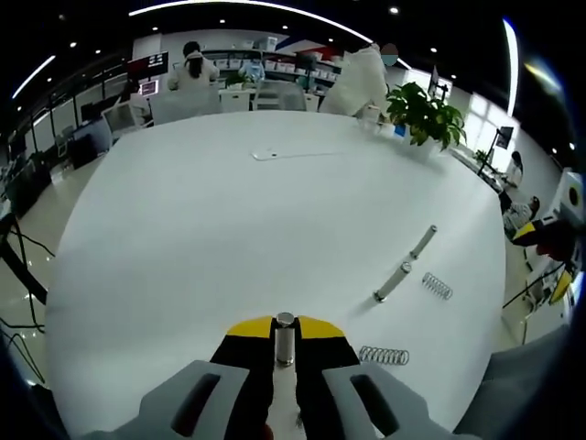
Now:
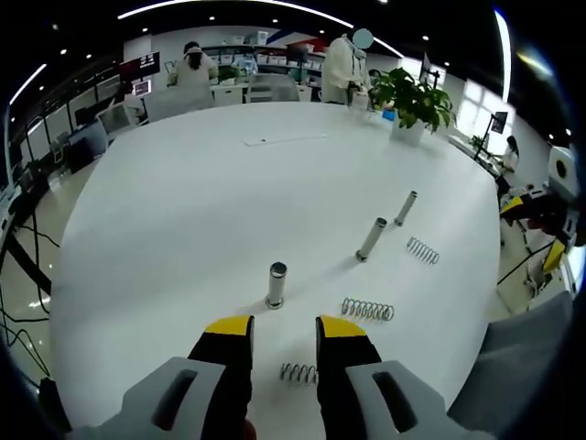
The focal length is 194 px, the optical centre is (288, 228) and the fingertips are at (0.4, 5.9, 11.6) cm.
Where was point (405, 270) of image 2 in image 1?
[420, 310]
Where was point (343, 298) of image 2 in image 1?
[361, 346]
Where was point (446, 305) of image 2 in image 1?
[455, 343]
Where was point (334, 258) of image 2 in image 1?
[351, 299]
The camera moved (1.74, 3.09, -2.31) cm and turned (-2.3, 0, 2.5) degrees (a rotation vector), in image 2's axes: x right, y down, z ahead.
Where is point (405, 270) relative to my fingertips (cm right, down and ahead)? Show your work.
In image 1: (420, 310)
Lens distortion: too large to triangulate
Depth ≈ 20.6 cm
Right of the camera ≈ 14.5 cm
Down from the camera ≈ 5.3 cm
From the fingertips = (right, down, depth) - fingertips = (14.5, 5.3, 20.6) - (0.4, 5.9, 11.6) = (14.1, -0.6, 9.0) cm
Between the fingers? no
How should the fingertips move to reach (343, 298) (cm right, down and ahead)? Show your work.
In image 1: (361, 346)
Lens distortion: too large to triangulate
Depth ≈ 17.9 cm
Right of the camera ≈ 5.5 cm
Down from the camera ≈ 7.0 cm
From the fingertips = (right, down, depth) - fingertips = (5.5, 7.0, 17.9) - (0.4, 5.9, 11.6) = (5.1, 1.1, 6.3) cm
Between the fingers? no
